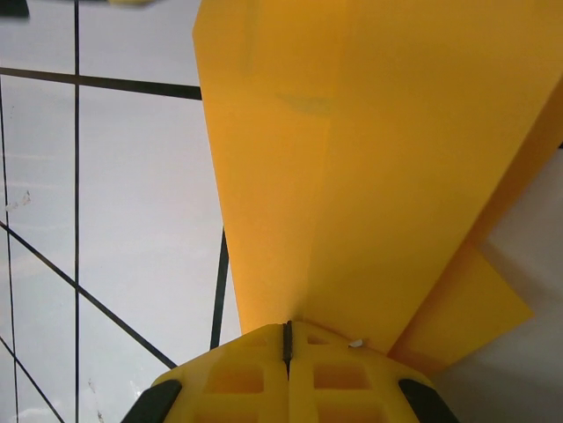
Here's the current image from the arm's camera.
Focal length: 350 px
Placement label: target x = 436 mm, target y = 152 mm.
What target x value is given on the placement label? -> The target x value is 436 mm.
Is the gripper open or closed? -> The gripper appears to be closed, with its two fingers meeting in the middle.
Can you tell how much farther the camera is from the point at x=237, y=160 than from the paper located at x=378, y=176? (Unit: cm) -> It's 2.6 cm farther away.
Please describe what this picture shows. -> The picture shows a yellow gripper in front of orange-yellow, paper-like material, with a white surface crossed by black lines on the left.
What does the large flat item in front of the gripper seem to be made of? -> It seems to be made of paper or thin card.
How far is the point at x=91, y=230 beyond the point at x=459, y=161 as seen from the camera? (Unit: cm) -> 9.8 cm behind.
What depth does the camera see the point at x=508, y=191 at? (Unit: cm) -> The depth is 6.1 cm.
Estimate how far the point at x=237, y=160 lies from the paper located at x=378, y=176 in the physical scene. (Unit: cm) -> Close to 4.2 cm.
